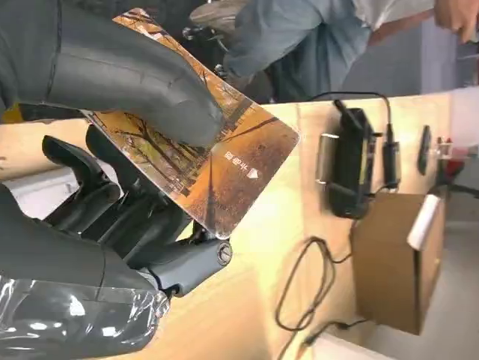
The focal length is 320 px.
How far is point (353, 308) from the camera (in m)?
0.710
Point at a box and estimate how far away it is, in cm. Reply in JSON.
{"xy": [398, 234], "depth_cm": 61.9}
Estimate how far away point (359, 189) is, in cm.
52.3
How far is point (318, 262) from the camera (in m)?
0.579
